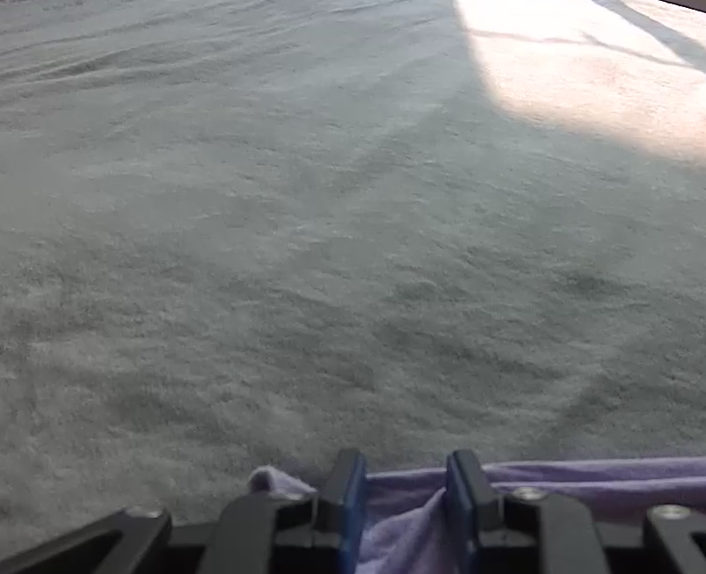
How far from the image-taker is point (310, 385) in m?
0.192

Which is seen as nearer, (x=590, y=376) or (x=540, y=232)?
(x=590, y=376)

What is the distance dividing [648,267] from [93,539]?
0.240 m

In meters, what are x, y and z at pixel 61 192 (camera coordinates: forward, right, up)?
(0.296, -0.142, 0.046)

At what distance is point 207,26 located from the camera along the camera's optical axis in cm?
61.5

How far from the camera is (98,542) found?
0.084 meters

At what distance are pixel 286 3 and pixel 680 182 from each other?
549mm

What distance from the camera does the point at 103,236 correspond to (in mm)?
260

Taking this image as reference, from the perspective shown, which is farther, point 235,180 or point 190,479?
point 235,180

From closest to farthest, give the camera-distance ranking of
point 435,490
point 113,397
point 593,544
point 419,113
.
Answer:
point 593,544 < point 435,490 < point 113,397 < point 419,113

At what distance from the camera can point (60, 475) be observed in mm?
157

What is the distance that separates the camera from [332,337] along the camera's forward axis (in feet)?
0.693

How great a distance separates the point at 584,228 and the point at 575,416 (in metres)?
0.122

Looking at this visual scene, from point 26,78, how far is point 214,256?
1.111 ft

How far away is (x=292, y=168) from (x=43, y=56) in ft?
1.185

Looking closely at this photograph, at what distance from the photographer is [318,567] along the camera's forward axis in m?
0.095

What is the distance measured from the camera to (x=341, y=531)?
0.326 ft

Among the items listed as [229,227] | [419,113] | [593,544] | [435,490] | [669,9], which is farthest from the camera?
[669,9]

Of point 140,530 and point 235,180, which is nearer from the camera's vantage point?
point 140,530

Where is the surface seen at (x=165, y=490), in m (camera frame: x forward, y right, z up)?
(0.156, -0.048, -0.051)

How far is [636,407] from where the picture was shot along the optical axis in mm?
188

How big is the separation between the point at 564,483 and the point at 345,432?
60 mm

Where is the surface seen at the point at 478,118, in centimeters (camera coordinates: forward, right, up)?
(39.9, 7.8, 10.6)
